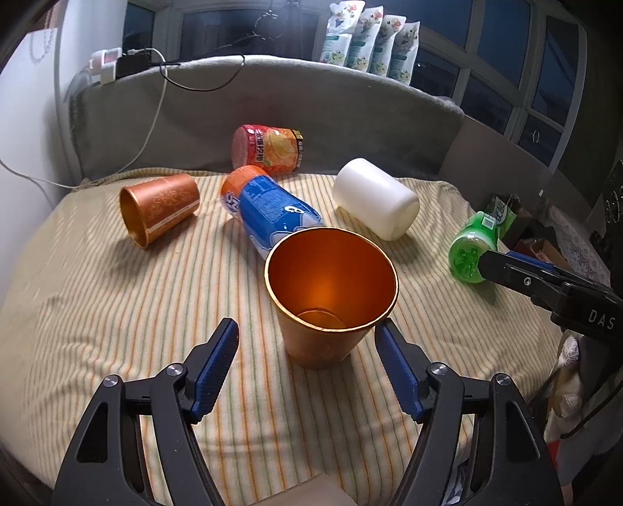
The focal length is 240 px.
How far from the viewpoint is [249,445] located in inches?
4.69

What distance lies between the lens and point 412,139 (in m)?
0.436

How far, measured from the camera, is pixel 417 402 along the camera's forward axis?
0.062m

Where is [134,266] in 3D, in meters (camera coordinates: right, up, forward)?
(-0.185, -0.008, 0.208)

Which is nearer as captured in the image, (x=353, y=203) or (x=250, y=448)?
(x=250, y=448)

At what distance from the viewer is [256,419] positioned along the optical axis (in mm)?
134

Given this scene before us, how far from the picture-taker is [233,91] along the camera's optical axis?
1.025 ft

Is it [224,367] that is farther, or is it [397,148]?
[397,148]

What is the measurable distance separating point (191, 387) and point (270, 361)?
10.7 centimetres

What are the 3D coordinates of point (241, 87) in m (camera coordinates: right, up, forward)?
(-0.108, 0.283, 0.311)

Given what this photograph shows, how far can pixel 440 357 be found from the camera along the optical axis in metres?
0.181

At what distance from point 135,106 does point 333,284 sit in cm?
44.0

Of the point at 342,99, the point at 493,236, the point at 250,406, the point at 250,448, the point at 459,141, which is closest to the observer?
the point at 250,448

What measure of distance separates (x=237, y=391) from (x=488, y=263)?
0.191 metres

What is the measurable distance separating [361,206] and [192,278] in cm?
20.2

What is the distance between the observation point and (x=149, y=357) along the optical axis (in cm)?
14.8

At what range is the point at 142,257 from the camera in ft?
0.716
